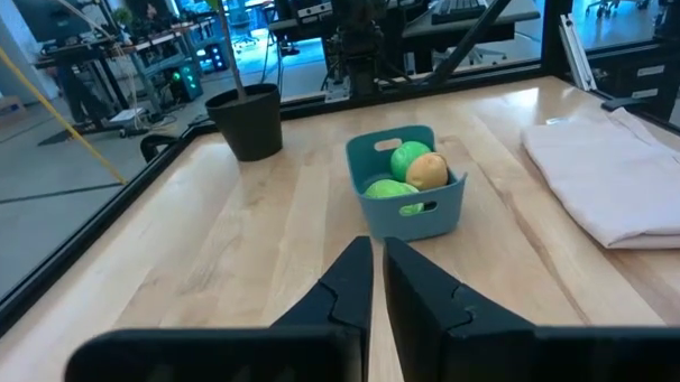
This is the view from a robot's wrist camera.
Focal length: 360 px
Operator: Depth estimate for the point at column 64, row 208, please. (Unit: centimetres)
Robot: 257.6 centimetres
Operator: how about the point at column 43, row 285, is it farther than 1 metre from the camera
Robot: no
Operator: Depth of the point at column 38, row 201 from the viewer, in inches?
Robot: 109.8 inches
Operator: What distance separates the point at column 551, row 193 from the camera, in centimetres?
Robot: 37.1 centimetres
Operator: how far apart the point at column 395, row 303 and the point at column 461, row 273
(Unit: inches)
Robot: 9.2 inches
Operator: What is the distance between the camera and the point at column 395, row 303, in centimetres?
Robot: 8.8 centimetres
